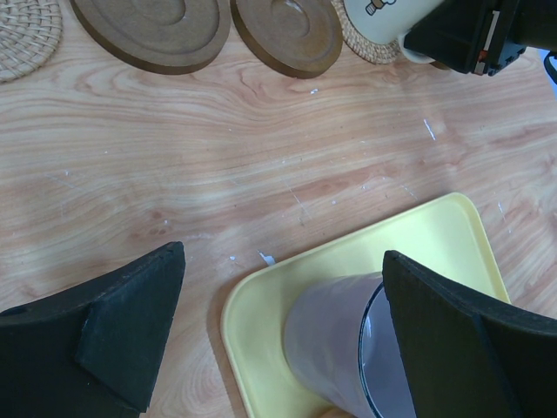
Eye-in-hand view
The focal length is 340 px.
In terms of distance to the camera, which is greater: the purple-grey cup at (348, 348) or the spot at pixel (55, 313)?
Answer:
The purple-grey cup at (348, 348).
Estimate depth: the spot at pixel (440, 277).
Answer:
10.8 cm.
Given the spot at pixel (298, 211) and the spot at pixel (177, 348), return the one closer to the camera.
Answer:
The spot at pixel (177, 348).
